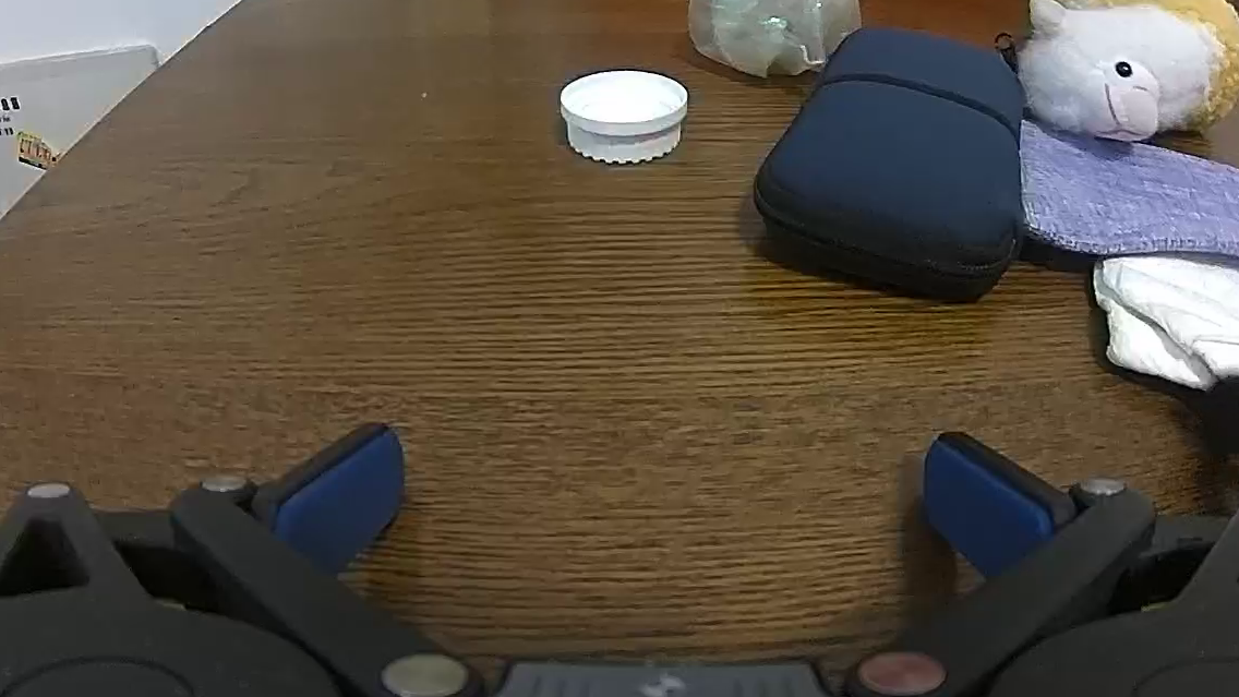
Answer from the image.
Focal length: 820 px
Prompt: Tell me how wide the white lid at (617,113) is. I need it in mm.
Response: 39 millimeters.

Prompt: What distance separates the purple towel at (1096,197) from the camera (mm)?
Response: 238 millimeters.

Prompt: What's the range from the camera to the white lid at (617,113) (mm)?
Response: 256 millimeters.

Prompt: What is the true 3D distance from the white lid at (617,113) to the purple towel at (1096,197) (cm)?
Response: 15.8 centimeters.

